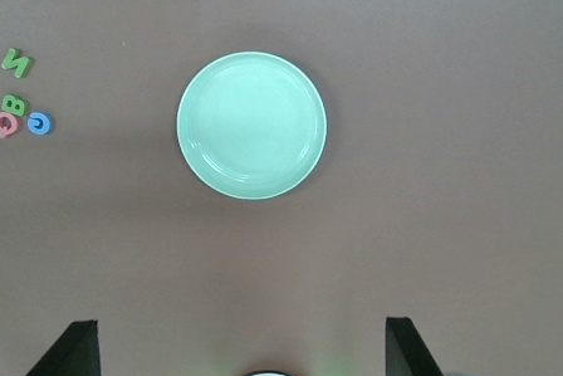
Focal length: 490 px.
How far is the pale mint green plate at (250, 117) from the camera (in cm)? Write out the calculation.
Actual span ~ 19.7 cm
Edge pixels: (177, 125), (326, 125)
Apparent span = 326 - 177 = 149 px
Depth = focal length * actual span / apparent span = 490 * 19.7 / 149 = 64.8 cm
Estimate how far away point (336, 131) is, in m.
0.666
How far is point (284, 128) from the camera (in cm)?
66.4
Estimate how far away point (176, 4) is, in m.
0.637
